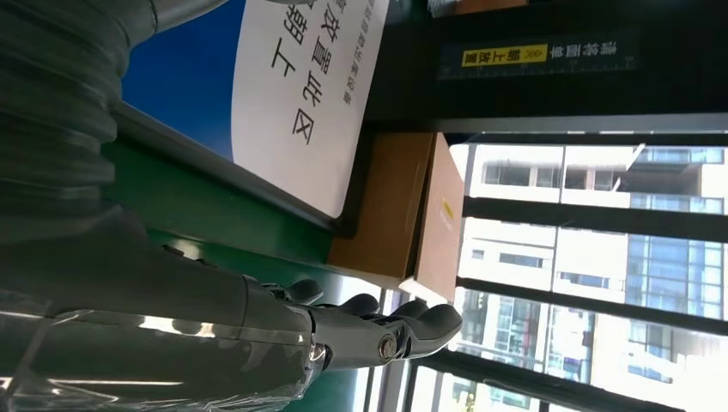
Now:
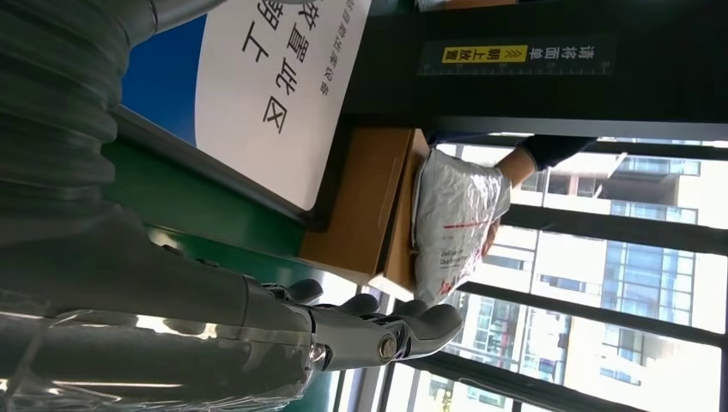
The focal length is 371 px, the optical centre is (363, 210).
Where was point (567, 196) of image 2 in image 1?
[584, 190]
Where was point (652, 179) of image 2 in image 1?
[673, 170]
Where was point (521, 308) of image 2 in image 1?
[542, 307]
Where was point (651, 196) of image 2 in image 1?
[673, 187]
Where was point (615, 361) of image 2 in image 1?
[644, 358]
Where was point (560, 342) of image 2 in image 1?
[584, 341]
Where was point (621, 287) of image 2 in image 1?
[646, 282]
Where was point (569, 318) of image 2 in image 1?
[592, 315]
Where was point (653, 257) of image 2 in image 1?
[678, 250]
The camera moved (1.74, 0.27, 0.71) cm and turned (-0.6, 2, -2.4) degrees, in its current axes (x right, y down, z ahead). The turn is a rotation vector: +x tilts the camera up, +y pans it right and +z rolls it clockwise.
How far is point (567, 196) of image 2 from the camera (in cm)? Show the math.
Same point in image 1: (584, 190)
Lens distortion: small
Corrected for the turn = (584, 190) rotated by (0.6, -2, 2.4) degrees = (568, 195)
Disparity in x = 568 - 567 = 1 px, too small to triangulate
Depth by eye: about 296.4 cm
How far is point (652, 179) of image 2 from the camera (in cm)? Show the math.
Same point in image 1: (673, 170)
Lens distortion: small
Corrected for the turn = (673, 170) rotated by (0.6, -2, 2.4) degrees = (653, 180)
Disparity in x = 653 - 652 = 1 px, too small to triangulate
Depth by eye: about 269.3 cm
